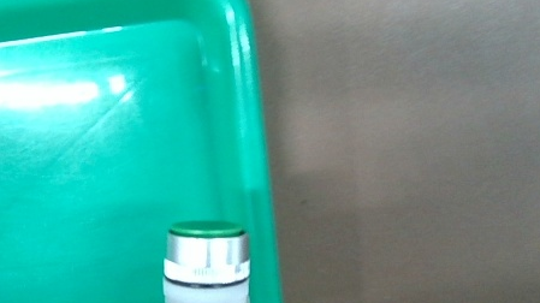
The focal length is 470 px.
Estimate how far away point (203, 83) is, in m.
0.207
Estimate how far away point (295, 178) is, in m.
0.222
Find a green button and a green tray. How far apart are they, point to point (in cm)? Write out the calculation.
Green button: at (209, 230), depth ≈ 14.0 cm
Green tray: at (43, 118), depth ≈ 21.1 cm
Offset in the image plane ≈ 9.1 cm
Depth offset = 21.1 - 14.0 = 7.1 cm
Straight-line distance = sqrt(offset in the image plane^2 + depth offset^2) = sqrt(9.1^2 + 7.1^2) = 11.5 cm
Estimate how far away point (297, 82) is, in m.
0.211
